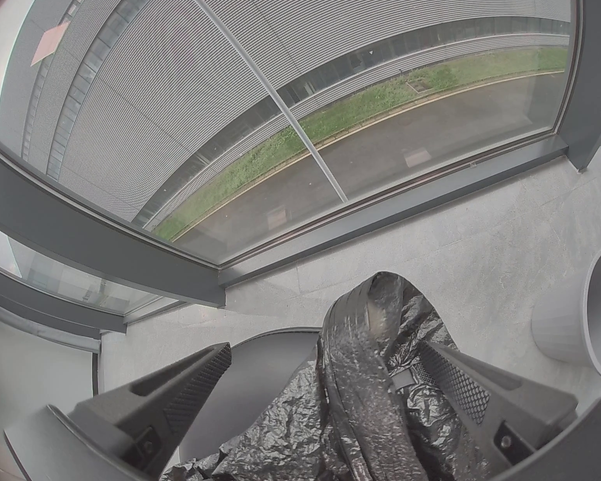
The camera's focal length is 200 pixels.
How far away does point <167, 188> sit from the point where this was shot, in inches?
Answer:
17.4
Is point <502, 273> further away from the camera than point <168, 109>?
Answer:
yes
Point <294, 155> from point <383, 228>, distance, in inches?
Answer:
12.8
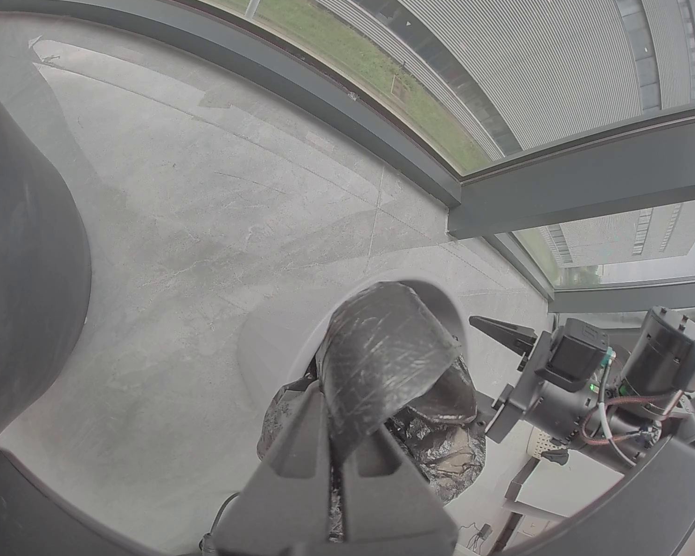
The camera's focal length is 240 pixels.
How far away does point <440, 234> sit from the point where this was shot, in inches?
Answer:
23.9
Is point <234, 51> further away from the camera than point <251, 77>?
Answer:
no
Point <234, 51> from point <251, 77>, distance, in inches?
Answer:
2.1
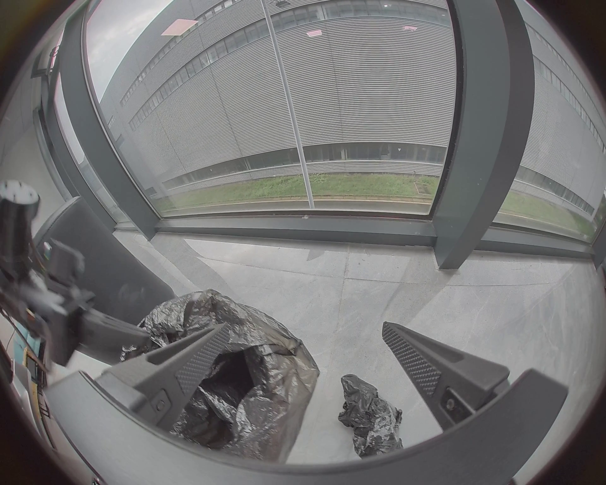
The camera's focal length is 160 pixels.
How far away does point <297, 297> sit from the point where this was shot, in inches?
Answer:
15.5
Is point <338, 357> further away from the camera than point <301, 267>?
Answer:
no
Point <338, 357> from point <196, 231>, distance, in inches?
Answer:
29.4
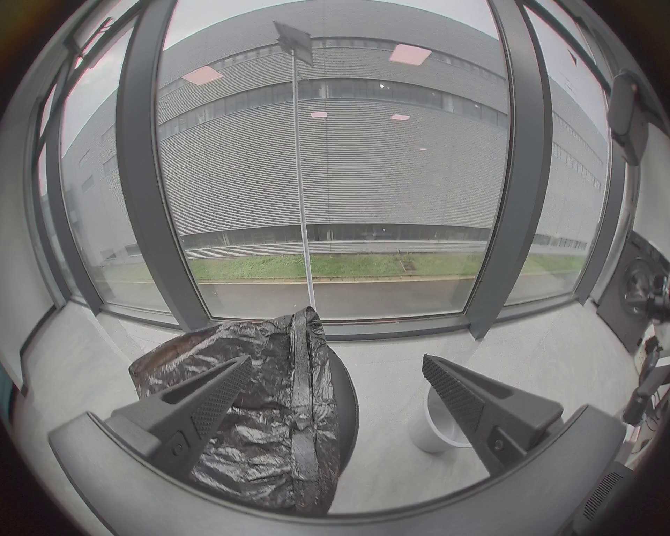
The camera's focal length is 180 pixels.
How far away does point <345, 283> sit from the point where this was shot, in inches?
Answer:
30.3
Is point <376, 202> further away from the camera than point <330, 329>?
Answer:
no
Point <345, 283> from point <392, 274>, distance, in inches?
Answer:
8.0
